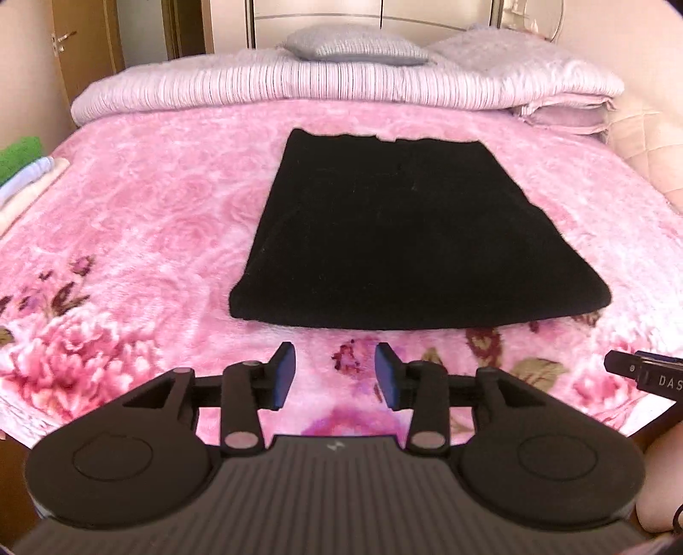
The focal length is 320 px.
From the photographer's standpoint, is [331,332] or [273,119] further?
[273,119]

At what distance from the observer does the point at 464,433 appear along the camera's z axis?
221 mm

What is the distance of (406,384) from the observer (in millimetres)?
95

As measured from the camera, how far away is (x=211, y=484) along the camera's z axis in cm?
4.6

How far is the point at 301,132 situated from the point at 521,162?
1.646 feet

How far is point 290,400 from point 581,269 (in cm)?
36.9

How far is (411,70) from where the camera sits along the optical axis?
0.77m

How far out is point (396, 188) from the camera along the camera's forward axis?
1.496ft

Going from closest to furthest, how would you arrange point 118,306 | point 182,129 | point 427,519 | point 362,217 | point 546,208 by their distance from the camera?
point 427,519 < point 118,306 < point 362,217 < point 546,208 < point 182,129

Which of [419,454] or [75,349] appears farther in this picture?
[75,349]

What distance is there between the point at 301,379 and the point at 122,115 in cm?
107.6

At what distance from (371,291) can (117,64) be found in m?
2.71

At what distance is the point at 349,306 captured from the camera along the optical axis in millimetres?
281

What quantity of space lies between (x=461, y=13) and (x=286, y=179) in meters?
2.33

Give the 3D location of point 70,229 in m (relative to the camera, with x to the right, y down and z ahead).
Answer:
(-0.445, -0.071, 0.394)

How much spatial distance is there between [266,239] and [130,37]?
380.3cm

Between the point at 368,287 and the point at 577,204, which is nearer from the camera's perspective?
the point at 368,287

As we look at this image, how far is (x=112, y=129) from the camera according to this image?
73.4 cm

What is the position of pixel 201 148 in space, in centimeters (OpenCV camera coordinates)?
(-28.1, -26.0, 59.7)

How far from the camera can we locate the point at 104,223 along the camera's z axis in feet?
1.33

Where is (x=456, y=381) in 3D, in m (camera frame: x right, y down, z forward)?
(0.039, 0.035, 0.092)

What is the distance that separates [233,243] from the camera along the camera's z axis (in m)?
0.37

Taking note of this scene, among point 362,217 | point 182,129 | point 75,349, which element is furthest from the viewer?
point 182,129
